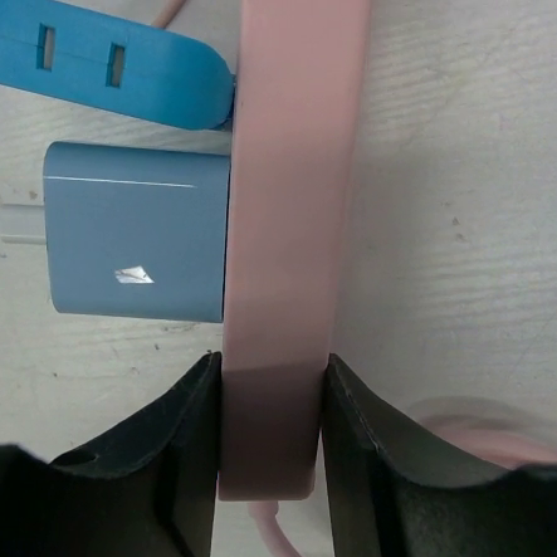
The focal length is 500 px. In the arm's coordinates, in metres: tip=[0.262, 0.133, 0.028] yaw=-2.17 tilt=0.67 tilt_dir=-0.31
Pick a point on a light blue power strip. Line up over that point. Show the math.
Light blue power strip: pixel (44, 47)
Where the gripper would land: (272, 366)
Offset right in the picture ≈ -0.035 m
Offset up in the picture ≈ 0.080 m
Picture right, in the arm's axes = (cos(yaw), sin(yaw)) = (cos(-2.17), sin(-2.17)) = (-0.564, -0.826)
Picture up, in the arm's axes = (-sin(yaw), cos(yaw)) = (0.826, -0.564)
Move = offset right × picture right + offset up × picture up = -0.035 × (-0.564, -0.826) + 0.080 × (0.826, -0.564) = (0.086, -0.016) m
New position = tip + move = (0.262, 0.133) + (0.086, -0.016) = (0.348, 0.117) m
Length of the move = √(0.086² + (-0.016)²) = 0.087 m
Lined up to begin with (within 0.02 m)? 0.087 ≥ 0.02, so no
